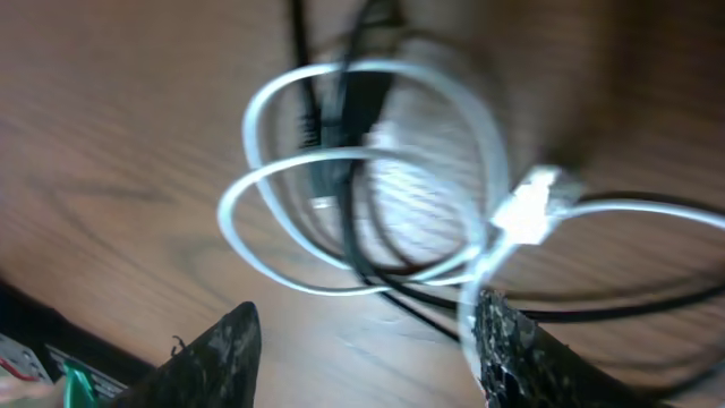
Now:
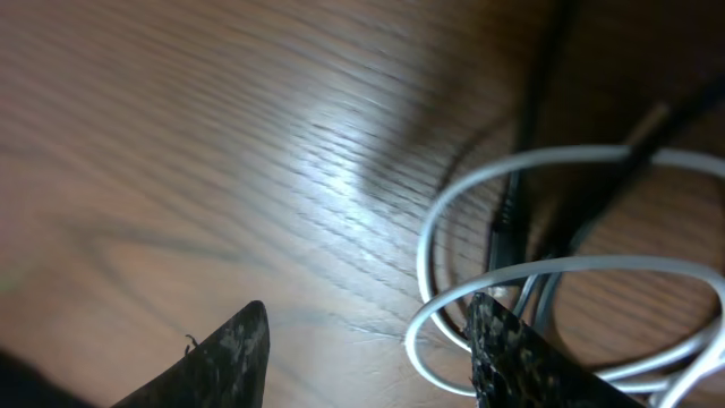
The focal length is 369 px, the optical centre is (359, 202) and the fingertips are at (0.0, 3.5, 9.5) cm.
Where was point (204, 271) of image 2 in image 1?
[133, 210]
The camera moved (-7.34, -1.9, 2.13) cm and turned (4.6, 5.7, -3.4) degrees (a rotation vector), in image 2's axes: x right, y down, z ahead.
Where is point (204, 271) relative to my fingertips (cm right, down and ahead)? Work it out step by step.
Match in image 1: (133, 210)
Lens distortion: small
Corrected for the turn = (133, 210) rotated by (-4.6, -5.7, 3.4) degrees = (77, 226)
Disparity in x = 77 - 204 = -127 px
Pixels from centre = 77 - 359 = -282 px
Depth = (focal length * move right - pixels from centre * move ahead) / disparity = (369 * (-7.34) - (-282) * 2.13) / (-127) = (-2708.46 - (-600.66)) / (-127) = -2107.8 / (-127) = 16.6 cm
Right of the camera = (x - centre x) * depth / focal length = (204 - 359) * 16.6 / 369 = -7.0 cm
Down from the camera = (y - centre y) * depth / focal length = (271 - 202) * 16.6 / 369 = 3.1 cm
From the fingertips = (right, down, depth) - fingertips = (-7.0, 3.1, 16.6) - (0.0, 3.5, 9.5) = (-7.0, -0.4, 7.1) cm
If I closed now, would that point be between the fingertips? no
